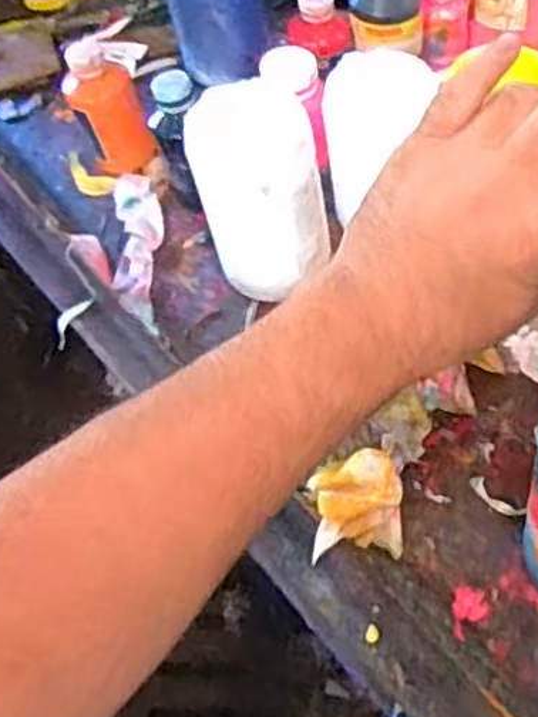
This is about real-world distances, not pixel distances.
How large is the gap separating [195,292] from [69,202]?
0.629 feet

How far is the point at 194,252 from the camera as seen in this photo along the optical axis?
2.643 feet

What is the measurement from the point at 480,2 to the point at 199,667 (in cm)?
118.0

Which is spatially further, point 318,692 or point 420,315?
point 318,692

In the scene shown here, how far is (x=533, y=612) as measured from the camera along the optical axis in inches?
23.12

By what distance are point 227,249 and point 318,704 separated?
3.354 feet

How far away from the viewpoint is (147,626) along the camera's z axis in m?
0.339

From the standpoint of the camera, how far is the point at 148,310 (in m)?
0.807

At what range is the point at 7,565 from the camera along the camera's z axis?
12.52 inches

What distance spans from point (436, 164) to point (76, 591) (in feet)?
0.699

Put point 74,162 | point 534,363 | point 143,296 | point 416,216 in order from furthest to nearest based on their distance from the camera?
point 74,162 > point 143,296 > point 534,363 > point 416,216

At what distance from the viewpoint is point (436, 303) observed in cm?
36.2

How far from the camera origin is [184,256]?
2.643 ft

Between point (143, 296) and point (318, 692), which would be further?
point (318, 692)

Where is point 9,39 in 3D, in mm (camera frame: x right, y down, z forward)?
(-293, -369, 1044)

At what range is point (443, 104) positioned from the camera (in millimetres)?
367

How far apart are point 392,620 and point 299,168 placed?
12.77 inches

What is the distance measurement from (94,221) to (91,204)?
23 millimetres

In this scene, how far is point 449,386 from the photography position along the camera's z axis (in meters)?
0.647

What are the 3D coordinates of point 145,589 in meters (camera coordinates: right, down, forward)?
(-0.041, 0.080, 0.333)

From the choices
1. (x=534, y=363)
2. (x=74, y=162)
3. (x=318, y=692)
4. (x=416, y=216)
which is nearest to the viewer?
(x=416, y=216)

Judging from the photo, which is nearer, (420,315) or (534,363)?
(420,315)

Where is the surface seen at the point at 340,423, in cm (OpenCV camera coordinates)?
(3.1, 2.6, 37.0)
